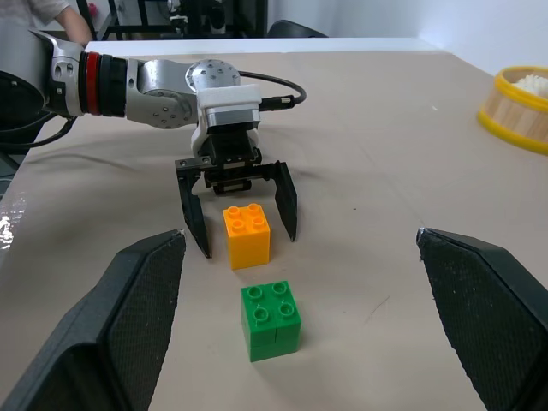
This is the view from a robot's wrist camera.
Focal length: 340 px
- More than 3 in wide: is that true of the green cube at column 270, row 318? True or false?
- false
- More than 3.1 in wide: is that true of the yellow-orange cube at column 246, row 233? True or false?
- false
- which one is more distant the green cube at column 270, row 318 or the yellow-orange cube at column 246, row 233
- the yellow-orange cube
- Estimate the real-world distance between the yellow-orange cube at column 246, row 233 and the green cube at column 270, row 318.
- 2.9 in
